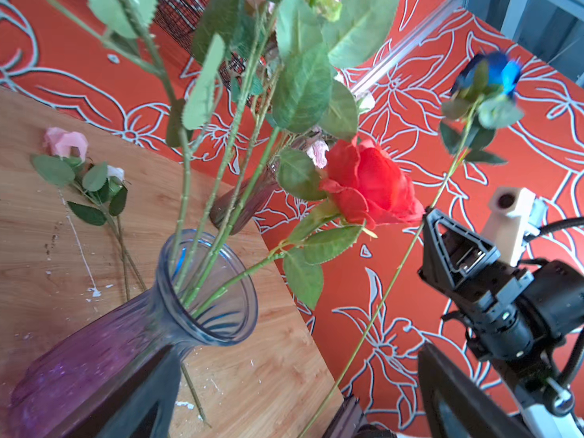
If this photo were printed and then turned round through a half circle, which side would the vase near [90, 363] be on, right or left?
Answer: Right.
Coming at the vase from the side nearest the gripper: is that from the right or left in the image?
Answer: Right.
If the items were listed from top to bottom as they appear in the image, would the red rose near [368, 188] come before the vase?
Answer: Yes.
